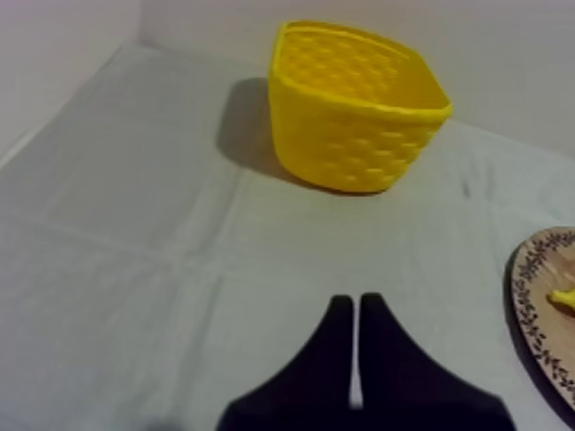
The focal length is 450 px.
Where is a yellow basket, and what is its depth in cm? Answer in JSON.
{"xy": [359, 103], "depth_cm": 38.8}
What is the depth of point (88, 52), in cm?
51.3
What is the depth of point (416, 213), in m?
0.48
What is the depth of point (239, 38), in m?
0.63
